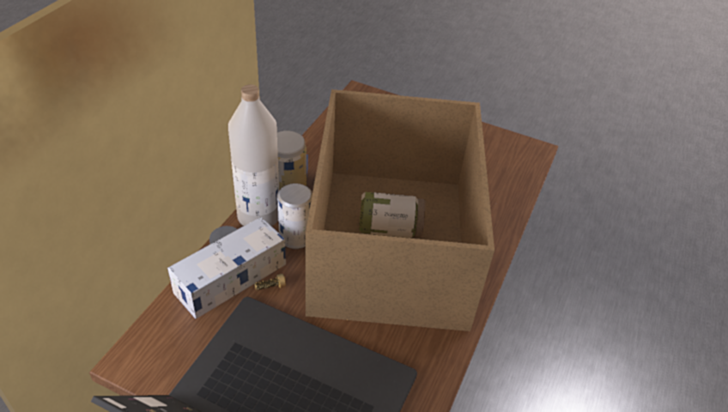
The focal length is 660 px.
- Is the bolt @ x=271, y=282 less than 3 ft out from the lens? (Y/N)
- N.
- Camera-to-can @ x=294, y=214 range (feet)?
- About 4.1 ft.
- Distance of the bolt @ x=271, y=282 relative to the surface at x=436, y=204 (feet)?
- About 1.3 ft.
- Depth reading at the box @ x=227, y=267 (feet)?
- About 3.8 ft.
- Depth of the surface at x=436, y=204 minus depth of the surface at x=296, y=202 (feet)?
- About 0.6 ft.
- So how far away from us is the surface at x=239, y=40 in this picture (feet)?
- About 5.7 ft.
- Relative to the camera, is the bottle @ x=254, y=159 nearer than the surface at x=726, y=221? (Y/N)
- Y.
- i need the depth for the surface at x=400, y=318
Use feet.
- About 3.9 ft.
